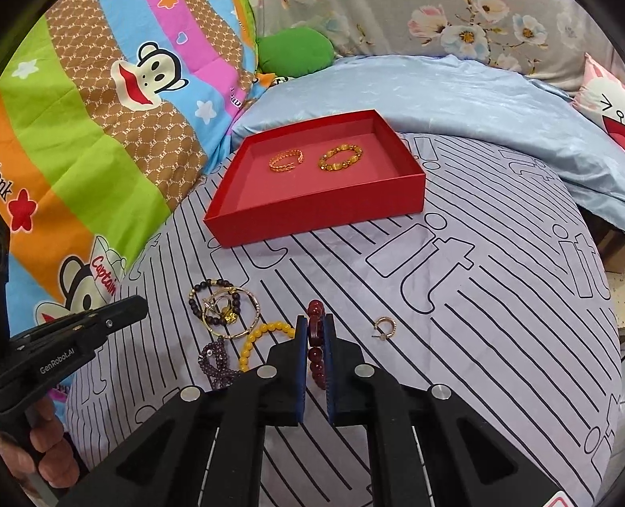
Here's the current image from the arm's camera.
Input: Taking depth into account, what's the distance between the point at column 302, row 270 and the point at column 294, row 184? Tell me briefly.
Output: Close to 156 mm.
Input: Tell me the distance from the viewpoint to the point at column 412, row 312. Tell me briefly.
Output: Roughly 186 mm.
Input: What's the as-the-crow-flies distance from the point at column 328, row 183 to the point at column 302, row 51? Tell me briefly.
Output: 895 mm
